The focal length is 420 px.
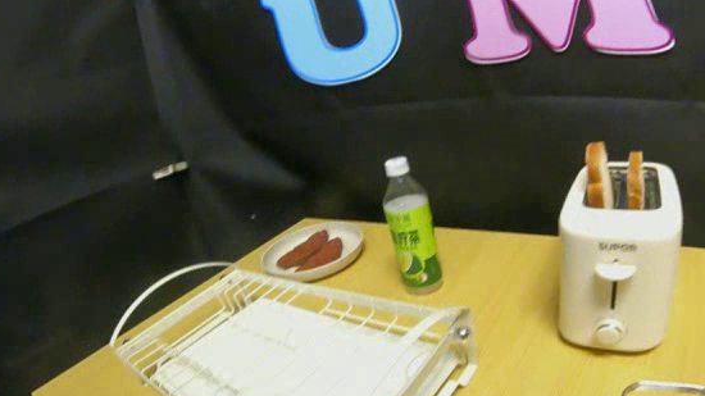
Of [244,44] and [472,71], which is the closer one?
[472,71]

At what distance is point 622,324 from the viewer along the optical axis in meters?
0.33

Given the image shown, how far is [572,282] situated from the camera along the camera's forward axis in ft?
1.19

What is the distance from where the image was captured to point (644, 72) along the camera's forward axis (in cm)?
50.6

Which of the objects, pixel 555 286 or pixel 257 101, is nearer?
pixel 555 286

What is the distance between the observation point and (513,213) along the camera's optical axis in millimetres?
717

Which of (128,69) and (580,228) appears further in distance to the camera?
(128,69)

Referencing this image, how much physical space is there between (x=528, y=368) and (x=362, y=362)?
18.6 cm

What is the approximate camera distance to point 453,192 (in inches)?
30.12

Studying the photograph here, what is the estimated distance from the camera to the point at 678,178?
1.750 feet

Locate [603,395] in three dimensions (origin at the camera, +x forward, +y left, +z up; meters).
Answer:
(0.299, -0.236, -0.204)

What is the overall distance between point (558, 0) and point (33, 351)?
1.29 metres

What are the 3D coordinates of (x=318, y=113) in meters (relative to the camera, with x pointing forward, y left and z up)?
(0.845, 0.070, 0.200)

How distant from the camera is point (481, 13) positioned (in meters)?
0.59

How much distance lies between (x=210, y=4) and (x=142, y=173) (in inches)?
19.86

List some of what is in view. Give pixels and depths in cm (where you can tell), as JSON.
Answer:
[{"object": "small dish", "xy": [313, 250], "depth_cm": 72.8}, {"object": "white wire dish rack", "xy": [292, 374]}, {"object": "green-labelled bottle", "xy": [412, 226], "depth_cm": 51.9}, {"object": "white toaster", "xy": [619, 265], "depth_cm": 31.5}]

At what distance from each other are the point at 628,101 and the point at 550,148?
0.537 feet

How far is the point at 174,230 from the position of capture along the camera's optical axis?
1034 millimetres
